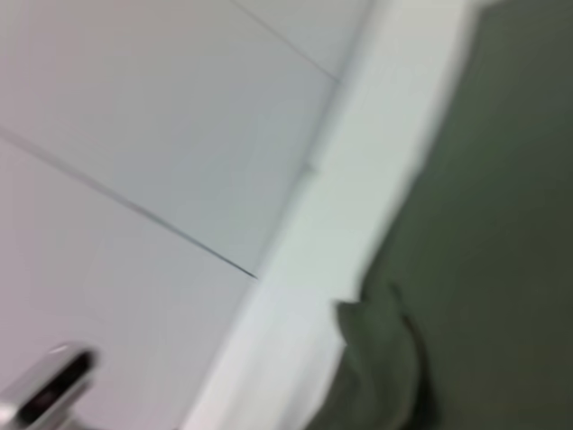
(1) Is the camera closer to the surface at <312, 128> than to the surface at <333, 376>? True or false?
Solution: False.
(2) Guess how far the surface at <149, 163> is from the lens. [mm] Digits only.
Solution: 856
(3) Give the depth of the surface at <303, 353> relative to the camera. [mm] Digits only.
Solution: 694
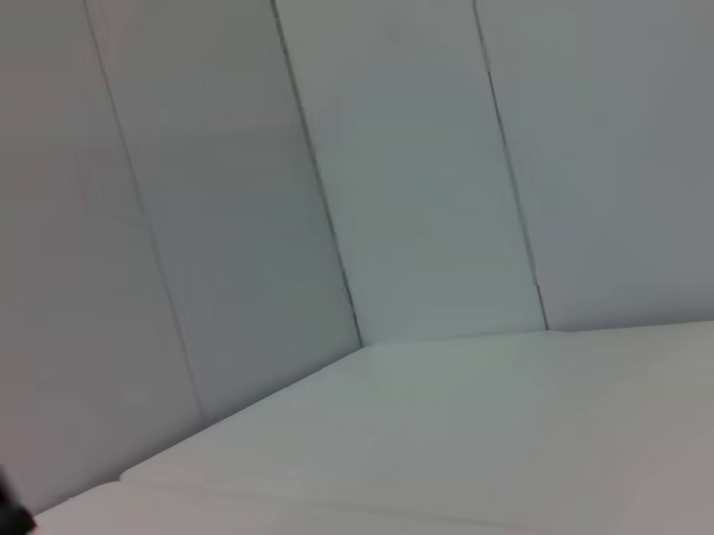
(4) Is the camera closer to the surface at <445, 409> than to the surface at <290, 204>? True or false?
Solution: True.
(5) Guess how far the surface at <586, 400> is from the lens. [mm] Digits only.
Solution: 759
(6) Give the depth of the surface at <491, 427> relative to the camera. [mm] Digits only.
Solution: 750
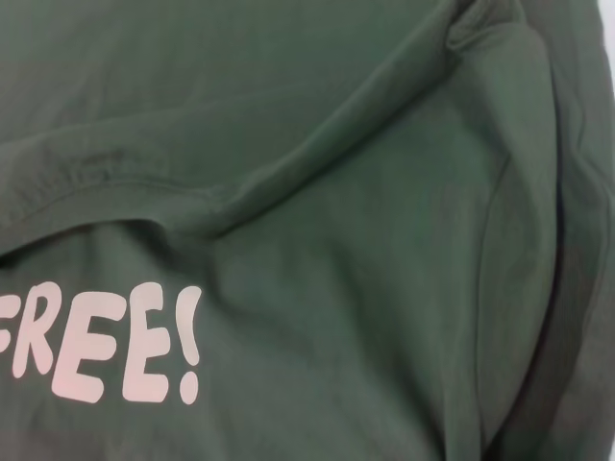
(7) Is the camera closer to the surface at <597, 52> than to the surface at <99, 28>? True or false?
Solution: True.
(8) Guess how far the surface at <395, 217> is from the lens. [mm] Digits only.
Solution: 238
(9) Give the depth of the surface at <554, 71> relative to the camera. [mm] Digits only.
Solution: 228
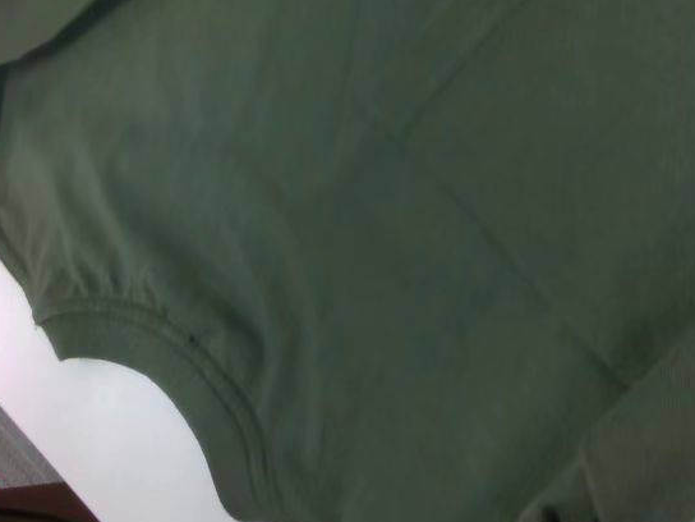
(10) Is the camera closer to the surface at <138, 416> than to the surface at <454, 189>? True or false?
Solution: False.
(11) Guess how far the surface at <455, 435> is from the lens. [mm] Digits only.
Solution: 233
(12) Give the depth of the surface at <263, 355> relative to the camera. [mm] Digits only.
Solution: 287
